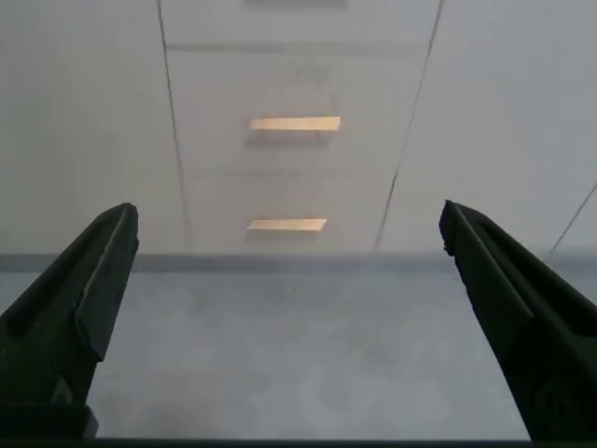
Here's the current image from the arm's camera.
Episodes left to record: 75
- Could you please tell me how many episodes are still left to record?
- 75 episodes
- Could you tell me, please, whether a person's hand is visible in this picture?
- No, there isn't one.
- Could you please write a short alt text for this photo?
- Two dark gripper fingers face pale drawer-like panels with light wood-coloured handles, above a plain grey surface.
- What's the z-distance of the drawer fronts at (294, 125) from the camera, in m? No need to be exact.
- Approx. 0.68 m.
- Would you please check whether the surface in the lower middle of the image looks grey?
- Yes, it looks grey.
- camera to the spot at (326, 161) distance pls
Answer in m. No need to be exact.
- Approx. 0.73 m.
